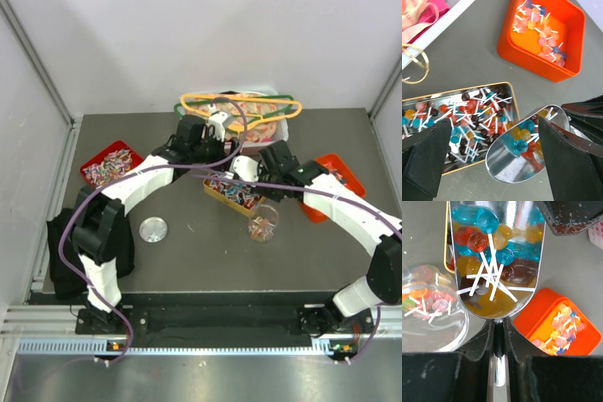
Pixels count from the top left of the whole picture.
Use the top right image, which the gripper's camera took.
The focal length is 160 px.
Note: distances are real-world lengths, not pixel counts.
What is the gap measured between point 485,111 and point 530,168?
0.133 metres

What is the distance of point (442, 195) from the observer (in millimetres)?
263

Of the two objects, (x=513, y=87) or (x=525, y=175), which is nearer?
(x=525, y=175)

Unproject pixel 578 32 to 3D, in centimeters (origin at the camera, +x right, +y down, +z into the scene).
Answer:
(19.0, -16.9, 41.5)

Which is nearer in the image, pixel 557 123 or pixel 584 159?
pixel 584 159

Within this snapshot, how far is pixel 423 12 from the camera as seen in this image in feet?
0.756

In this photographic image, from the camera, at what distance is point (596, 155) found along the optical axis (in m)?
0.069

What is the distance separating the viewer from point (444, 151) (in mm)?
126

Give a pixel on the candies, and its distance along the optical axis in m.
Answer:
(469, 119), 0.278 m

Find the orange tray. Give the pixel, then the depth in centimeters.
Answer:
[537, 63], 34.5 centimeters

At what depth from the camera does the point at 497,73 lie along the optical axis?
0.349m

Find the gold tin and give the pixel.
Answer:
(442, 94)

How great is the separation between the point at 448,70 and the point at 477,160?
17.2cm

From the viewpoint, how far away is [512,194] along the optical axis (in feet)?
1.030

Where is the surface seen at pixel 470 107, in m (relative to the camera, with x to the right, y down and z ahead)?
(-0.056, 0.011, 0.283)

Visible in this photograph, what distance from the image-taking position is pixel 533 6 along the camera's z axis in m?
0.415

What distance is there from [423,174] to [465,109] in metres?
0.196

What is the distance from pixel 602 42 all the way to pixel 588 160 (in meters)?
0.574

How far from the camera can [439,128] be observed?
0.380ft

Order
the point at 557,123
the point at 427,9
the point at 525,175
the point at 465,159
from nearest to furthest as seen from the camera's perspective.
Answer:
the point at 525,175
the point at 557,123
the point at 427,9
the point at 465,159
